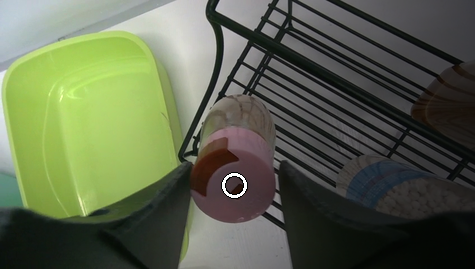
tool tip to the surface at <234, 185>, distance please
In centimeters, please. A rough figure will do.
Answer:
Estimated at 3 cm.
